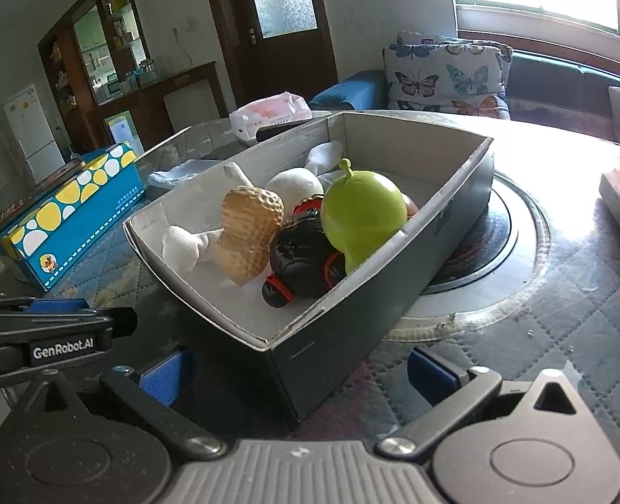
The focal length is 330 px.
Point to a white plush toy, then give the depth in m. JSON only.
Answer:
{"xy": [296, 183], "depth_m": 0.278}

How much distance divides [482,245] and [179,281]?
23.1 cm

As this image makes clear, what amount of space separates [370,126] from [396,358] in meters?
0.263

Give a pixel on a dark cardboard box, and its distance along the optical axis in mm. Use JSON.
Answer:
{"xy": [452, 227], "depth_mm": 215}

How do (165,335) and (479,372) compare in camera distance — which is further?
(165,335)

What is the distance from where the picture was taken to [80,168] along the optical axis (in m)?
0.351

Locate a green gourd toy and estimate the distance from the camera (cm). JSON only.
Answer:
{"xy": [361, 214], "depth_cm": 16.8}

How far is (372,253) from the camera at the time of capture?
6.68 inches

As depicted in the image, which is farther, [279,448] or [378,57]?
[378,57]

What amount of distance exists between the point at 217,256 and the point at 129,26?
3.394m

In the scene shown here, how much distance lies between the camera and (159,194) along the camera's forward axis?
0.440 meters

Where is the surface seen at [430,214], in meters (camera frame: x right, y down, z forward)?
(0.068, -0.021, 0.179)

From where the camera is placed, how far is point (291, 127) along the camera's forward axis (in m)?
0.472

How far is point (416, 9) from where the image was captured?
56.00 inches

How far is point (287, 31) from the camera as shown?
210.0cm

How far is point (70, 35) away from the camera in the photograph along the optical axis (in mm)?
2516

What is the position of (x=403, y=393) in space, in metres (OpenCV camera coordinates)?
(0.052, 0.077, 0.165)

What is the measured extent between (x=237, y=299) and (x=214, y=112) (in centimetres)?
257.0

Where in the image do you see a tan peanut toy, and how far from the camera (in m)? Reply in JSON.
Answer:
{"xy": [247, 232], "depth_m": 0.222}

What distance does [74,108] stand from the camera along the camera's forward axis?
3.061 m

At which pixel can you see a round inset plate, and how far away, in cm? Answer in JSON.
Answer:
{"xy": [501, 263], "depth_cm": 23.2}

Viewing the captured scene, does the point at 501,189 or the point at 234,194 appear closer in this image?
the point at 234,194
